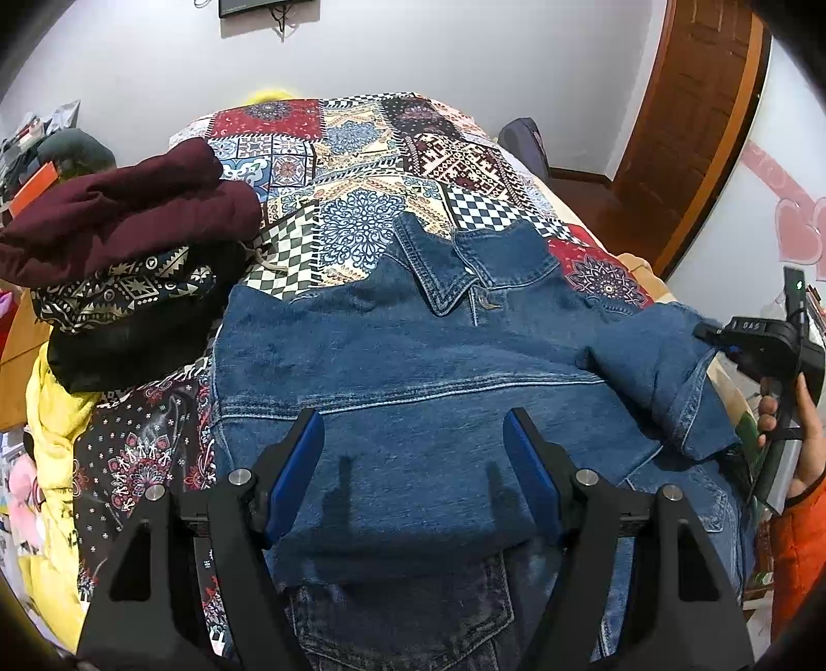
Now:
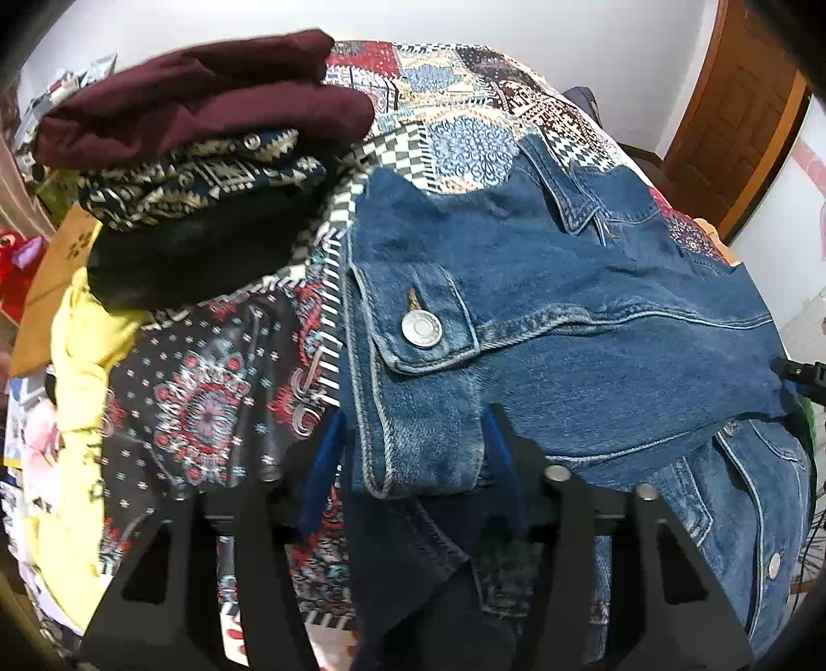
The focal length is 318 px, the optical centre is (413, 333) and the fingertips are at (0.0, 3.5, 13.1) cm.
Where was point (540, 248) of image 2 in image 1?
[389, 344]
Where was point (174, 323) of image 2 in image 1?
[120, 404]
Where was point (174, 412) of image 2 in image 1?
[123, 480]
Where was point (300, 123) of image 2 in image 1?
[189, 239]
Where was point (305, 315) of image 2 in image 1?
[201, 412]
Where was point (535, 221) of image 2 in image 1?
[400, 308]
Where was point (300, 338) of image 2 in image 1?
[199, 431]
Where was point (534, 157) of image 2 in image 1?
[403, 239]
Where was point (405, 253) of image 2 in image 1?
[254, 364]
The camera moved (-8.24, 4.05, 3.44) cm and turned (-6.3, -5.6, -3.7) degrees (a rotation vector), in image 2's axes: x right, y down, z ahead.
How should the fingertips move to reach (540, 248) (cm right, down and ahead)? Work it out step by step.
In image 1: (389, 344)
Lens distortion: too large to triangulate
Depth by eye ~ 20.2 cm
Right of the camera ~ 8.7 cm
Down from the camera ~ -5.9 cm
Offset = (right, down, depth) - fingertips = (8.7, -5.9, 20.2) - (0.0, 3.5, 13.1) = (8.7, -9.4, 7.1) cm
If I closed now, would that point be between the fingertips? no
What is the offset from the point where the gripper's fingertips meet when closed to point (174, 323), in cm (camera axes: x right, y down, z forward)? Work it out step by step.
In image 1: (120, 404)
Lens distortion: too large to triangulate
Depth by eye ~ 22.3 cm
Right of the camera ~ -21.2 cm
Down from the camera ~ -0.9 cm
Offset = (right, down, depth) - fingertips = (-21.2, -0.9, 22.3) - (0.0, 3.5, 13.1) = (-21.2, -4.4, 9.2) cm
If I closed now, would that point be between the fingertips? no
